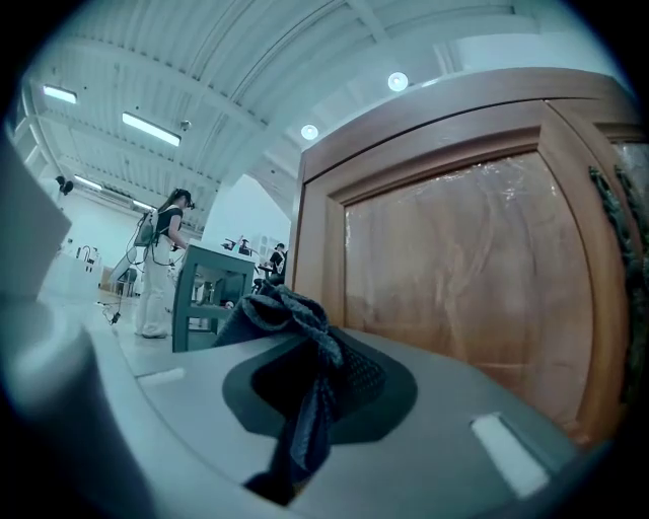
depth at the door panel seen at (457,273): 7 centimetres
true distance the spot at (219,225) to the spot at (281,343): 358 centimetres
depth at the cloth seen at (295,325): 8 centimetres
